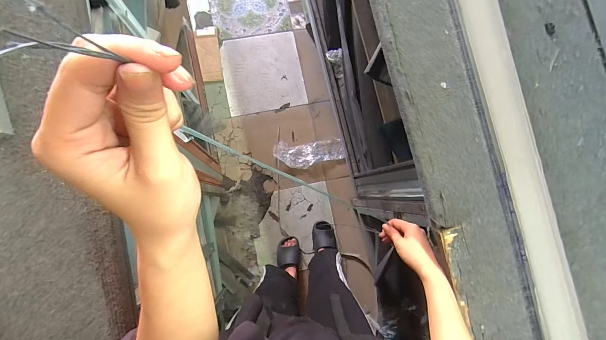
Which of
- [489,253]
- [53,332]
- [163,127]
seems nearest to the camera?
[163,127]

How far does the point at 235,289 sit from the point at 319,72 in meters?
1.192

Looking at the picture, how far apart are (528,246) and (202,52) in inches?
62.63

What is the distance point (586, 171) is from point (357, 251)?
1.058 metres

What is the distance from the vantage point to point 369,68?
78.7cm

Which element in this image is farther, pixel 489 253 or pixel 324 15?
pixel 324 15

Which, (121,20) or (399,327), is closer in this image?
(121,20)

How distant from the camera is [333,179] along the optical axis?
4.874ft

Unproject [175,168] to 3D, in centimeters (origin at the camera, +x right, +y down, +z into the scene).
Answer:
(-6.4, -0.1, 13.7)

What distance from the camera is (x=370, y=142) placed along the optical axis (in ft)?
3.618

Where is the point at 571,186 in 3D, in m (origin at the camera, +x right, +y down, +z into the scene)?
(0.476, 0.029, 0.486)

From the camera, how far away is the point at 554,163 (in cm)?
48.7

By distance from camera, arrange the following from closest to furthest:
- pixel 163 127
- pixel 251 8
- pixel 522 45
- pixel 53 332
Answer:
pixel 163 127, pixel 53 332, pixel 522 45, pixel 251 8

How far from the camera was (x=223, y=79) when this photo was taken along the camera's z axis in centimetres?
151.4

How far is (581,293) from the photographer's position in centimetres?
46.7

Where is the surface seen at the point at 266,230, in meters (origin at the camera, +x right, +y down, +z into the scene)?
(-0.186, 0.313, 1.408)

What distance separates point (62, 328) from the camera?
294 mm

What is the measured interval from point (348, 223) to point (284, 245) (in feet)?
1.191

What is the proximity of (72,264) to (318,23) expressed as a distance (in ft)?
4.877

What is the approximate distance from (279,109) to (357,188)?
619mm

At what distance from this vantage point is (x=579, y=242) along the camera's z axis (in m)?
0.478

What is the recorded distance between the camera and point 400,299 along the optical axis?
3.374ft

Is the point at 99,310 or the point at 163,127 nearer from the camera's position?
the point at 163,127
